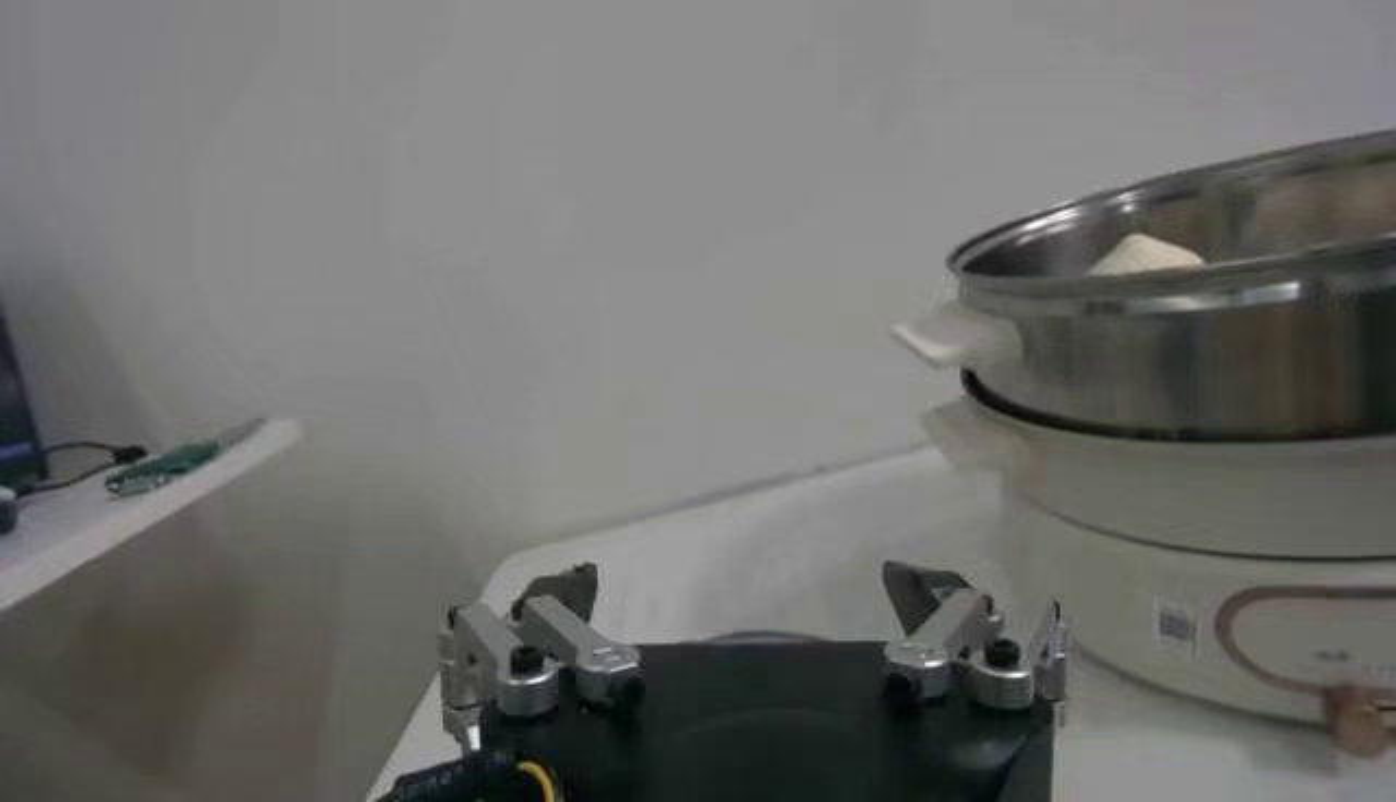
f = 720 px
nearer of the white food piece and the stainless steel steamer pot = the stainless steel steamer pot
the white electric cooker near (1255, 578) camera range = 0.306 m
